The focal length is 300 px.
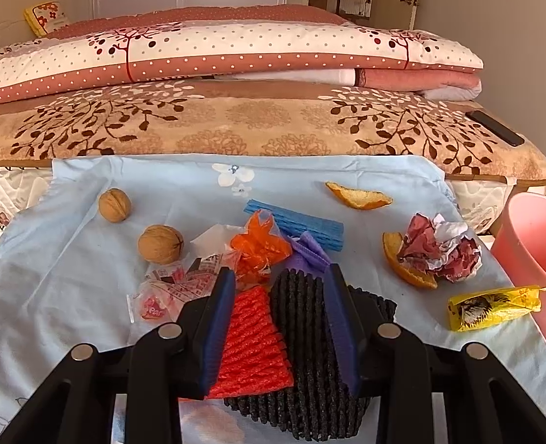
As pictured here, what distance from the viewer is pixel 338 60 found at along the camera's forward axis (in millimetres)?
534

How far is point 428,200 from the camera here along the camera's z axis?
0.323 meters

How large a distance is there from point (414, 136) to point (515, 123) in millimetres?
1316

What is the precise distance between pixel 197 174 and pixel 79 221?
0.455 ft

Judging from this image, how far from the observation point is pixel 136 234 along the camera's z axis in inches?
10.10

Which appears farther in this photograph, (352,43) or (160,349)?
(352,43)

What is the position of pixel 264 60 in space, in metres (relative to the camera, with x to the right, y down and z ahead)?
(-0.017, -0.311, 0.525)

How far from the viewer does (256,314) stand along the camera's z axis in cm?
15.8

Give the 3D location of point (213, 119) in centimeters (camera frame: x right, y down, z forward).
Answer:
(-9.1, -15.6, 43.9)

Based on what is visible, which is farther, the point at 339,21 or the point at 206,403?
the point at 339,21

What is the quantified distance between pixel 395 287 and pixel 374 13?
3.250 metres

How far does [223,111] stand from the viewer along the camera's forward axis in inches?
17.98

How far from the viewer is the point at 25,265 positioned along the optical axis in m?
0.205

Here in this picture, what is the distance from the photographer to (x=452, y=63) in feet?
1.727

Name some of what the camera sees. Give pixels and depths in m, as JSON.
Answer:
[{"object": "light blue cloth", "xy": [71, 280], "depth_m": 0.208}, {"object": "bed", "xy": [228, 118], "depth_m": 0.442}, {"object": "blue foam strip", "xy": [292, 221], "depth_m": 0.238}]

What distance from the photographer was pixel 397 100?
0.561 metres

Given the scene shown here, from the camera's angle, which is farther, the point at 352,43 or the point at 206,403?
the point at 352,43

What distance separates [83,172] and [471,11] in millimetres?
2144
